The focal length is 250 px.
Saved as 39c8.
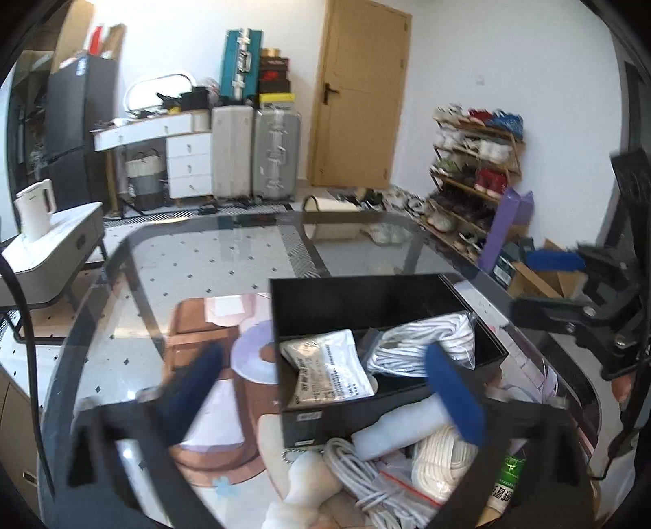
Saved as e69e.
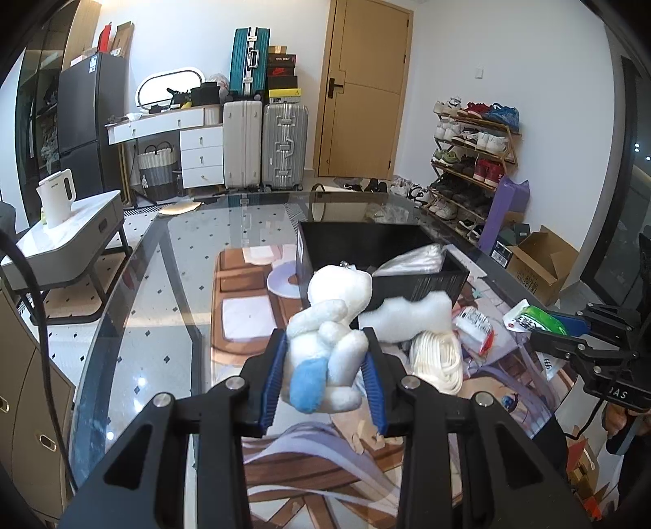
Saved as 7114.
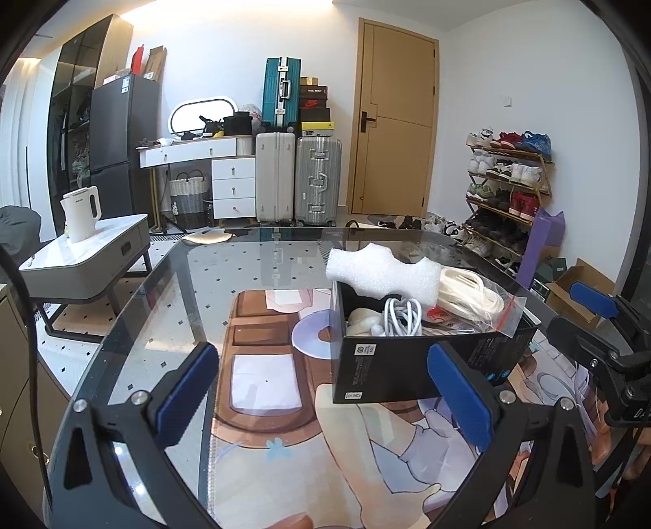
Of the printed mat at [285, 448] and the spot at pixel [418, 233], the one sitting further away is the spot at pixel [418, 233].
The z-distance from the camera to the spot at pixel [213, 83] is 1.61 meters.
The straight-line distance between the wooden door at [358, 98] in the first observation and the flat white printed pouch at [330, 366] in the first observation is 2.51 meters.
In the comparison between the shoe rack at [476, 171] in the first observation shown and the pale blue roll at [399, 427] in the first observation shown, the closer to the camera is the pale blue roll.
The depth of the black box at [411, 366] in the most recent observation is 0.16 meters.
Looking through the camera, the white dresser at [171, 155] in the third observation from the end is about 1.42 meters away.
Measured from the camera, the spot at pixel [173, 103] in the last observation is 1.61 meters away.
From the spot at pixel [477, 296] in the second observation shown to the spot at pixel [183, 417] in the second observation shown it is 0.39 meters.
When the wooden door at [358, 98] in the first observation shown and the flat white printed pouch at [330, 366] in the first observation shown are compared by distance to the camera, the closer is the flat white printed pouch.
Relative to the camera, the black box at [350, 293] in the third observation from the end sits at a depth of 0.23 meters.
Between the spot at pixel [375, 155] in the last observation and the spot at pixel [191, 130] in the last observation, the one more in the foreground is the spot at pixel [191, 130] in the last observation.
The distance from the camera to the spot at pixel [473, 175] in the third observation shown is 1.54 meters.
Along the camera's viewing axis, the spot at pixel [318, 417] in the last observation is 0.17 meters out.
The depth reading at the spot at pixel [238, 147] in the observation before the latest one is 1.64 meters.
